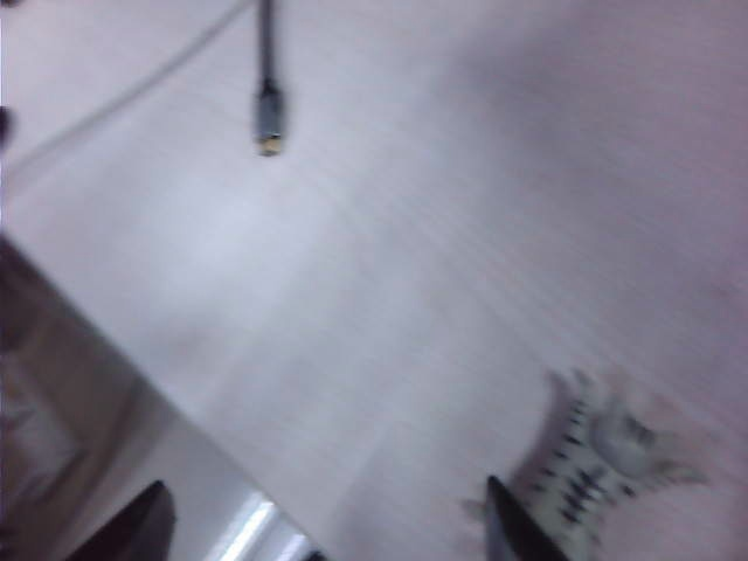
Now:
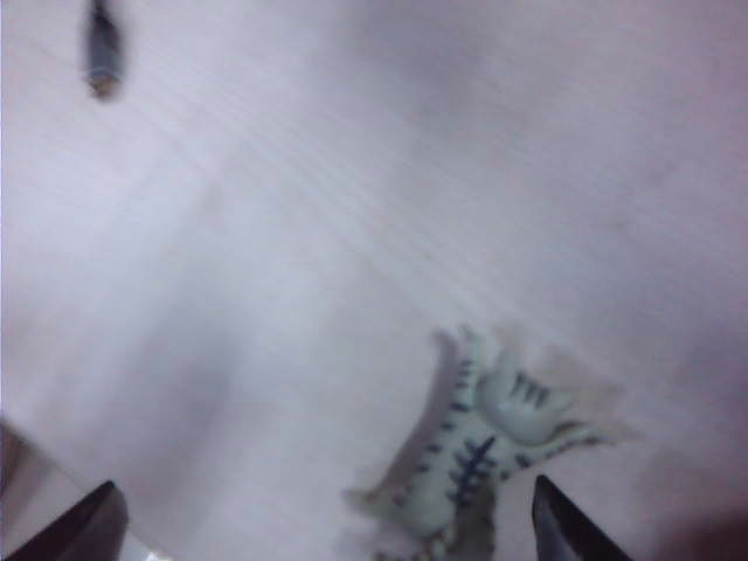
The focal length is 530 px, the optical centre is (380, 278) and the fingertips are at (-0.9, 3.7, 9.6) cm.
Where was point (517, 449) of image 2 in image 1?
[625, 481]
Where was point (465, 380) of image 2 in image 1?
[578, 418]
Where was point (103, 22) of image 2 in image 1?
[271, 92]
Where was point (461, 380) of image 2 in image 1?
[574, 418]
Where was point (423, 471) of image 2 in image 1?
[538, 491]
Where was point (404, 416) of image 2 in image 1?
[518, 442]
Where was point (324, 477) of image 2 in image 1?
[444, 487]
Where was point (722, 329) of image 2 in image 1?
out of view
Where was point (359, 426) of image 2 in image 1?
[477, 446]
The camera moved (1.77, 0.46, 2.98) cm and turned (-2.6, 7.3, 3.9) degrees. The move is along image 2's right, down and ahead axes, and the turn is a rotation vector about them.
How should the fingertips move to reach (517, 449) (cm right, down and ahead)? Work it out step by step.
Same point in image 1: (625, 481)
Lens distortion: small
Corrected for the turn = (625, 481) rotated by (2.6, -7.3, -3.9) degrees = (556, 431)
Disparity in x = 556 - 517 = 39 px
Pixels from centre = 556 - 380 = 176 px
Depth = (focal length * move right - pixels from centre * move ahead) / disparity = (530 * 1.77 - 176 * 2.98) / 39 = (938.1 - 524.48) / 39 = 413.62 / 39 = 10.6 cm
Right of the camera = (x - centre x) * depth / focal length = (517 - 380) * 10.6 / 530 = 2.7 cm
Down from the camera = (y - centre y) * depth / focal length = (449 - 278) * 10.6 / 530 = 3.4 cm
From the fingertips = (right, down, depth) - fingertips = (2.7, 3.4, 10.6) - (-0.9, 3.7, 9.6) = (3.6, -0.3, 1.0) cm
Between the fingers? maybe
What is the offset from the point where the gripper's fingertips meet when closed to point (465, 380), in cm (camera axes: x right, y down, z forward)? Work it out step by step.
Same point in image 1: (578, 418)
Lens distortion: small
Corrected for the turn = (578, 418) rotated by (2.6, -7.3, -3.9) degrees = (510, 377)
Disparity in x = 510 - 465 = 45 px
Pixels from centre = 510 - 380 = 130 px
Depth = (focal length * move right - pixels from centre * move ahead) / disparity = (530 * 1.77 - 130 * 2.98) / 45 = (938.1 - 387.4) / 45 = 550.7 / 45 = 12.2 cm
Right of the camera = (x - centre x) * depth / focal length = (465 - 380) * 12.2 / 530 = 2.0 cm
Down from the camera = (y - centre y) * depth / focal length = (380 - 278) * 12.2 / 530 = 2.3 cm
From the fingertips = (right, down, depth) - fingertips = (2.0, 2.3, 12.2) - (-0.9, 3.7, 9.6) = (2.9, -1.4, 2.6) cm
Between the fingers? no
